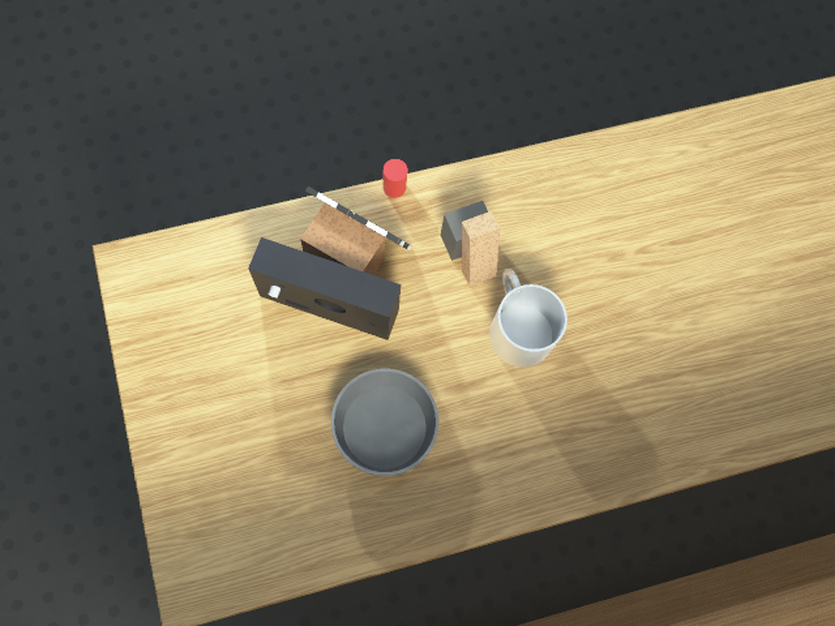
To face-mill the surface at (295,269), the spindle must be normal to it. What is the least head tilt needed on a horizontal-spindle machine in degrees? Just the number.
90

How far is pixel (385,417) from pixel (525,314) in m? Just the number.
0.233

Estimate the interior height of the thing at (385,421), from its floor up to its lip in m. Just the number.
0.049

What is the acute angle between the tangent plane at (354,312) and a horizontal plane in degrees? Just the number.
90

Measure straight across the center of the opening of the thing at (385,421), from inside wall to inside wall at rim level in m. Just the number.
0.125

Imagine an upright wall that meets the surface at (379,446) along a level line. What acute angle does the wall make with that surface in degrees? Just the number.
90

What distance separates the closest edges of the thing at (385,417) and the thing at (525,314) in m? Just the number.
0.111

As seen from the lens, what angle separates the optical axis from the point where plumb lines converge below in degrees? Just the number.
16

